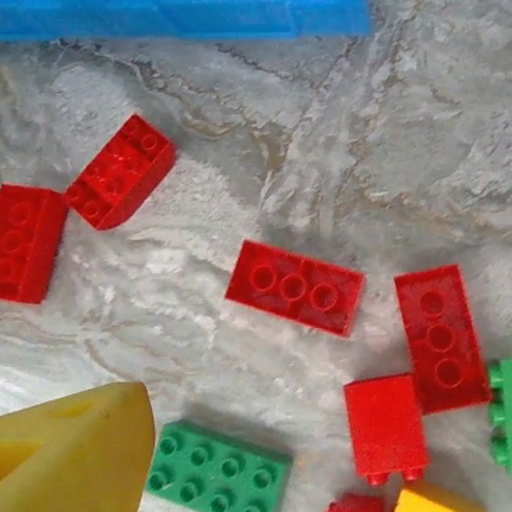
Operator: Is the claim 'the orange-yellow brick at <431, 509> is not on the left side of the photo' correct?
Robot: yes
Operator: Told to pick the object farther right in the photo, which should the robot choose: the orange-yellow brick at <431, 509> or the smaller green brick at <230, 479>?
Robot: the orange-yellow brick
